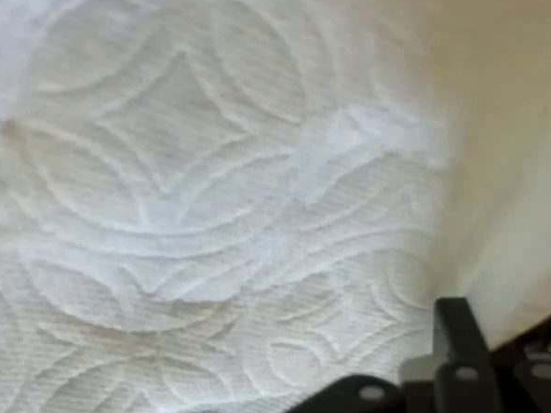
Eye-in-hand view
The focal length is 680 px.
Operator: Camera distance of the towel @ (167, 153), in cm? No need to be exact. Format: JSON
Robot: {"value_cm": 13}
Operator: Which object lies further away from the lens, the spot at pixel (19, 177) or the spot at pixel (428, 224)? Format: JSON
Robot: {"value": "spot at pixel (428, 224)"}
Operator: For the spot at pixel (60, 158) and the spot at pixel (364, 318), whose distance to the camera is larger? Format: JSON
Robot: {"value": "spot at pixel (364, 318)"}
